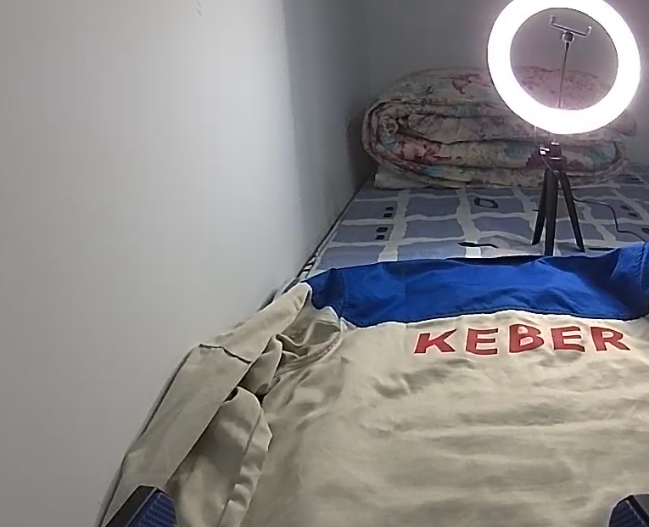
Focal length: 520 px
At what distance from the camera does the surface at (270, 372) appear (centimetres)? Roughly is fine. 56
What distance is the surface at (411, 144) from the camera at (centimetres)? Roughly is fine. 134
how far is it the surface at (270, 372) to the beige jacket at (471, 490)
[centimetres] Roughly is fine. 25
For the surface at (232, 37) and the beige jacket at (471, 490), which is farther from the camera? surface at (232, 37)
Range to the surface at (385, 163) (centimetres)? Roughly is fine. 137
